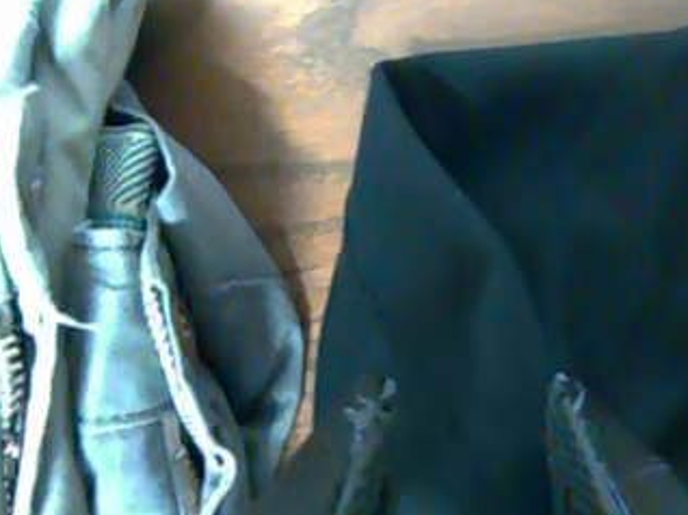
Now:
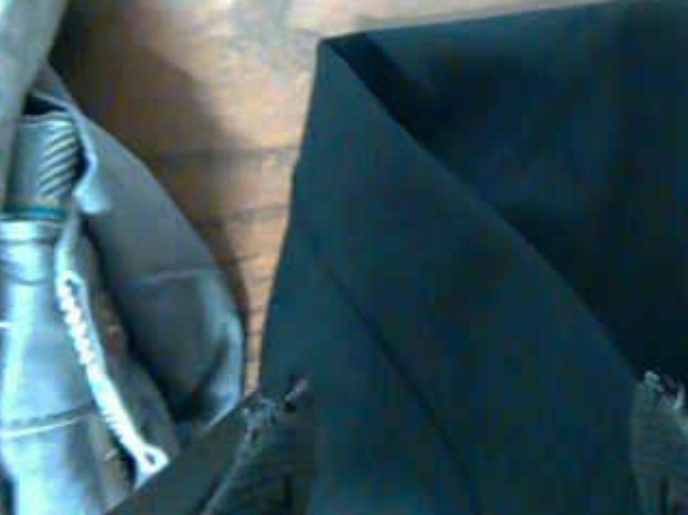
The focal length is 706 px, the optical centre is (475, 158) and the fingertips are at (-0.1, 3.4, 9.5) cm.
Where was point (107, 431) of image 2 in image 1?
[180, 431]
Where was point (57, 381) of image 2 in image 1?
[137, 382]
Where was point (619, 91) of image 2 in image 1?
[679, 118]
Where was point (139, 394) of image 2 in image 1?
[209, 397]
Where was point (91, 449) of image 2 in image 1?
[165, 447]
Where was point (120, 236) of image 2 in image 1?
[194, 245]
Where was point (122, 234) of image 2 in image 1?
[196, 243]
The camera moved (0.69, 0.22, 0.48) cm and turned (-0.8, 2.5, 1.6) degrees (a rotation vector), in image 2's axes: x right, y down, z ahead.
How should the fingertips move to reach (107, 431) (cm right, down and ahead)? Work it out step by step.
In image 1: (180, 431)
Lens distortion: small
Corrected for the turn = (180, 431) rotated by (0.8, -2.5, -1.6) degrees = (153, 434)
Disparity in x = 153 - 107 = 46 px
Pixels from centre = 153 - 475 = -322 px
Depth = (focal length * move right - pixels from centre * move ahead) / disparity = (706 * 0.69 - (-322) * 0.48) / 46 = (487.14 - (-154.56)) / 46 = 641.7 / 46 = 14.0 cm
Right of the camera = (x - centre x) * depth / focal length = (107 - 475) * 14.0 / 706 = -7.3 cm
Down from the camera = (y - centre y) * depth / focal length = (431 - 158) * 14.0 / 706 = 5.4 cm
From the fingertips = (right, down, depth) - fingertips = (-7.3, 5.4, 14.0) - (-0.1, 3.4, 9.5) = (-7.2, 2.0, 4.5) cm
Between the fingers? no
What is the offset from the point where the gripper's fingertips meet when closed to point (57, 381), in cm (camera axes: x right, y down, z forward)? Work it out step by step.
In image 1: (137, 382)
Lens distortion: small
Corrected for the turn = (137, 382) rotated by (0.8, -2.5, -1.6) degrees = (106, 386)
Disparity in x = 106 - 57 = 49 px
Pixels from centre = 106 - 475 = -369 px
Depth = (focal length * move right - pixels from centre * move ahead) / disparity = (706 * 0.69 - (-369) * 0.48) / 49 = (487.14 - (-177.12)) / 49 = 664.26 / 49 = 13.6 cm
Right of the camera ~ -8.2 cm
Down from the camera ~ 4.4 cm
From the fingertips = (right, down, depth) - fingertips = (-8.2, 4.4, 13.6) - (-0.1, 3.4, 9.5) = (-8.1, 1.0, 4.1) cm
Between the fingers? no
